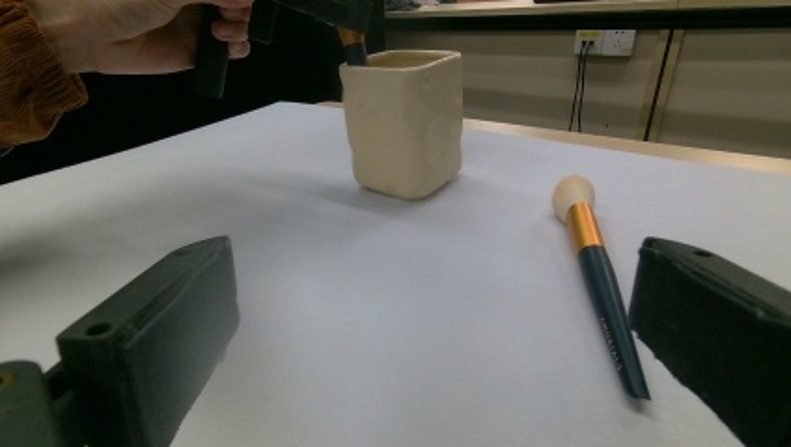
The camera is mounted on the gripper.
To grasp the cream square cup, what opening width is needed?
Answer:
3.8in
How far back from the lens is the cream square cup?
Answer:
11.5in
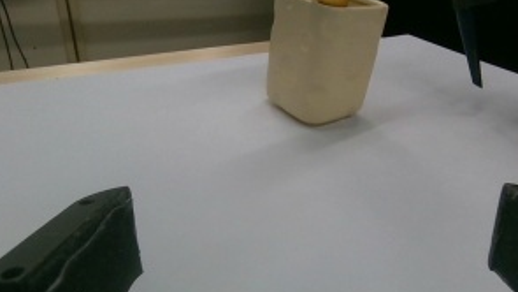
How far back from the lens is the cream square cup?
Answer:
12.2in
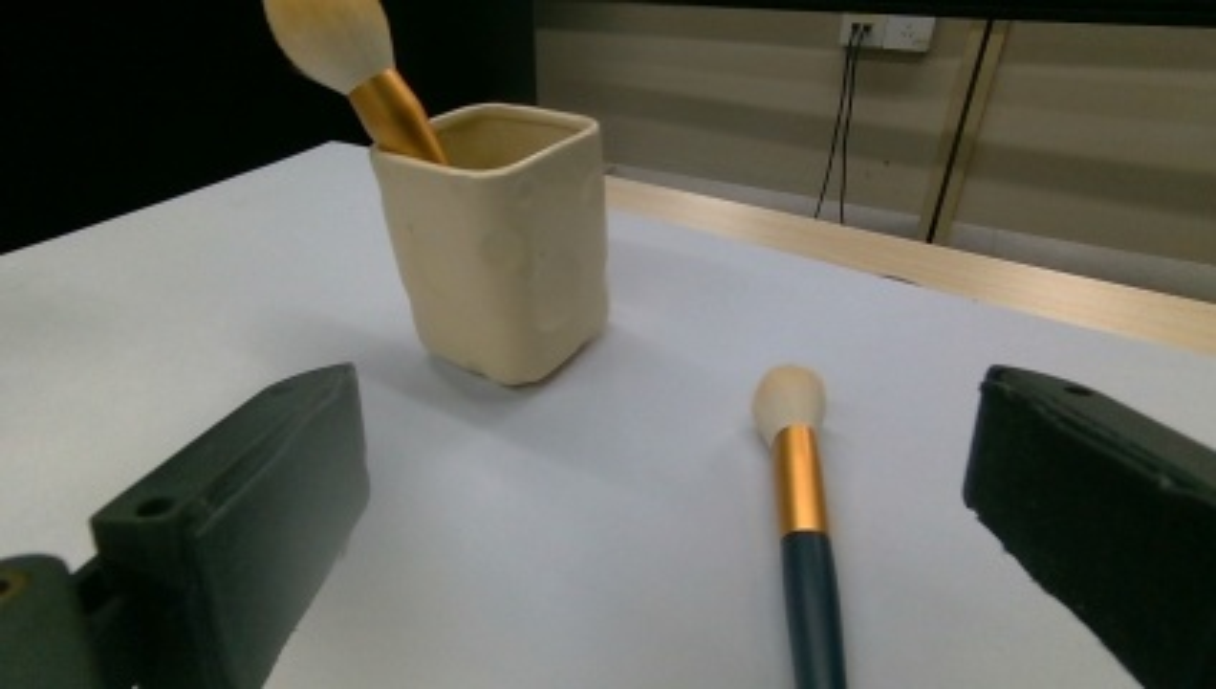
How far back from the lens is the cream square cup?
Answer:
9.5in
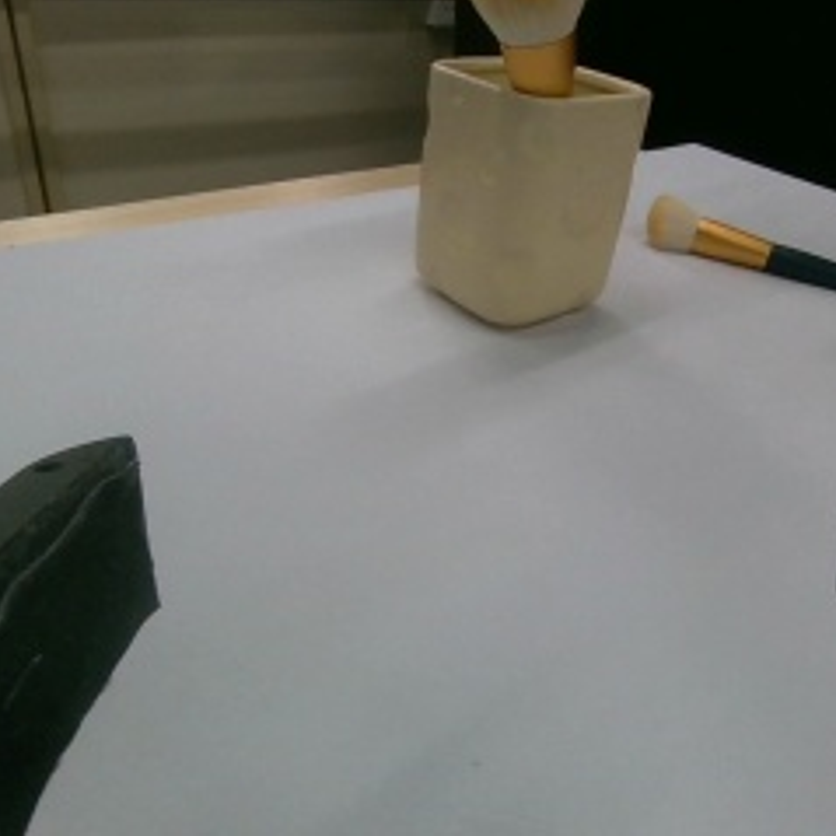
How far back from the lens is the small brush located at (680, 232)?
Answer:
18.5in
